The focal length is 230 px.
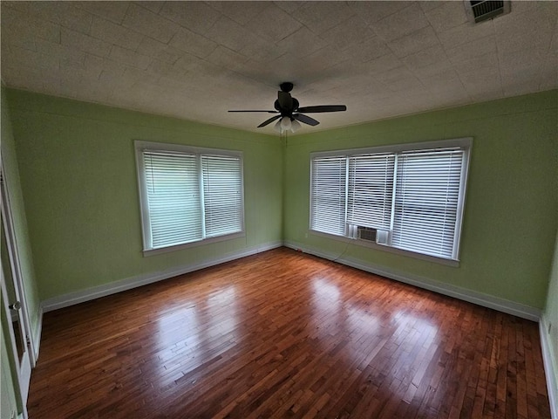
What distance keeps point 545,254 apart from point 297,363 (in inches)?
119

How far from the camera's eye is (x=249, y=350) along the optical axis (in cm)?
219

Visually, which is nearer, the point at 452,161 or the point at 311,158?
the point at 452,161

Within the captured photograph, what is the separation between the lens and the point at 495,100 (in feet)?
8.94

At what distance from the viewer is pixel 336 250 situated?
4551 mm

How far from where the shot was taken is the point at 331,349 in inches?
86.8

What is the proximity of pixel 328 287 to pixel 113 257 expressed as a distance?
3175mm

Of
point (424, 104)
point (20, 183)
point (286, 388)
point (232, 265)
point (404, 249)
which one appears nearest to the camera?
point (286, 388)

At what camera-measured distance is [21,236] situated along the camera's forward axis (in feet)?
7.31

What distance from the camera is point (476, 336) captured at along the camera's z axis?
7.88 ft

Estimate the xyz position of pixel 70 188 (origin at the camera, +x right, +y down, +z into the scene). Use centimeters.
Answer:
(-260, -26, 281)

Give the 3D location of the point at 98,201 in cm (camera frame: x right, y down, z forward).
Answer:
(-242, -11, 304)

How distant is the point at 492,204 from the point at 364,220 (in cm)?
172

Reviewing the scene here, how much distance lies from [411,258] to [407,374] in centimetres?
202

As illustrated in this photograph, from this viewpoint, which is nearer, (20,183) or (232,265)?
(20,183)

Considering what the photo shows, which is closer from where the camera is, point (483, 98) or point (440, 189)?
point (483, 98)

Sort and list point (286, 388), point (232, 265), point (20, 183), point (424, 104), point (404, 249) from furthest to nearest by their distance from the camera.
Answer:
point (232, 265) > point (404, 249) > point (424, 104) > point (20, 183) > point (286, 388)

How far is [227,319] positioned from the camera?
2693 mm

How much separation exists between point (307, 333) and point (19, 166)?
365cm

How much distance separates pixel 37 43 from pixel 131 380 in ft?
8.78

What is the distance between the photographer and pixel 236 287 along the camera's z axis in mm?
3469

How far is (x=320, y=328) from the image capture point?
99.1 inches

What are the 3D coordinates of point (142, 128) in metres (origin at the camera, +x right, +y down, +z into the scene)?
(-2.01, -1.19, 3.33)
